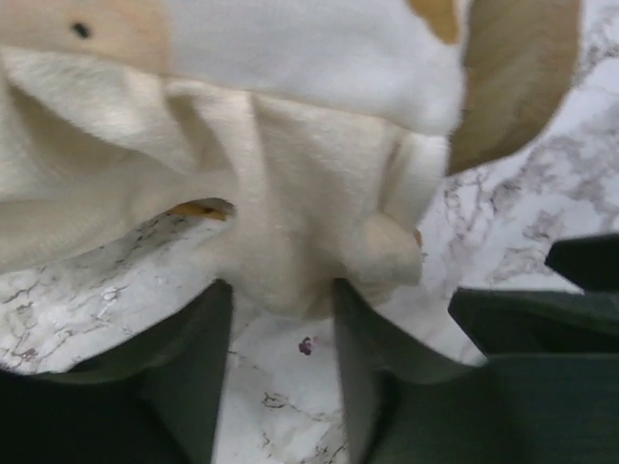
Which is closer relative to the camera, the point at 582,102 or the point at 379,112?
the point at 379,112

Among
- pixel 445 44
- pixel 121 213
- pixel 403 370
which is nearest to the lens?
pixel 403 370

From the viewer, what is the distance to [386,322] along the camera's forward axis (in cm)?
10.2

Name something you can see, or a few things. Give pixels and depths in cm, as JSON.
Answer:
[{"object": "ruffle", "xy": [277, 230], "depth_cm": 10.1}]

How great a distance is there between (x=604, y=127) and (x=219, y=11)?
0.314 metres

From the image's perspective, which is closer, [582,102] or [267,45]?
[267,45]

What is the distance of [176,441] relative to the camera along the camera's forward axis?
8.4cm

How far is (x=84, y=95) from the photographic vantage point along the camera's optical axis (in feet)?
0.269

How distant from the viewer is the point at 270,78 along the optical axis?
0.281ft

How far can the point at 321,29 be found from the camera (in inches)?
3.25

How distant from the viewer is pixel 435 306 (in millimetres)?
253

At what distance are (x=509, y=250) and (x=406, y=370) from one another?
0.747ft

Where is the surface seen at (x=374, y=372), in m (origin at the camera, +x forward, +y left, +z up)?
(0.074, -0.011, -0.025)

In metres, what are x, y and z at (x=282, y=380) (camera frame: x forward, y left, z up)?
(0.227, 0.015, -0.080)

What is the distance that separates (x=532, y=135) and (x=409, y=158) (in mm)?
40

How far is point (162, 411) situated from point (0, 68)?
0.071 metres

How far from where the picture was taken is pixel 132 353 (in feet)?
0.263

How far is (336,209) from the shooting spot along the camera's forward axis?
0.101 m
